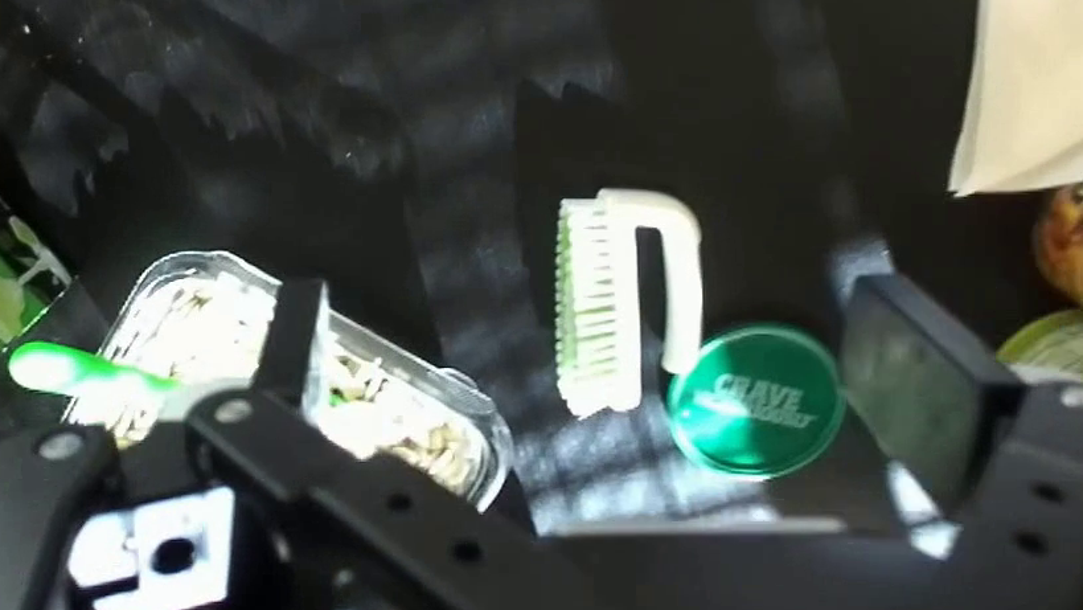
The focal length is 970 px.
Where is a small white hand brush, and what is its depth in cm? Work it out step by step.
Position in the image: (627, 306)
Endpoints: (630, 189), (630, 409)
Size in pixels = 409 - 189 = 220 px
Physical size ≈ 10.1 cm
Distance = focal length × physical size / size in pixels = 970 × 10.1 / 220 = 44.5 cm
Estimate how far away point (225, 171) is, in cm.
46.4
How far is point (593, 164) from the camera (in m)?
0.455
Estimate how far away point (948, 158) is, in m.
0.450
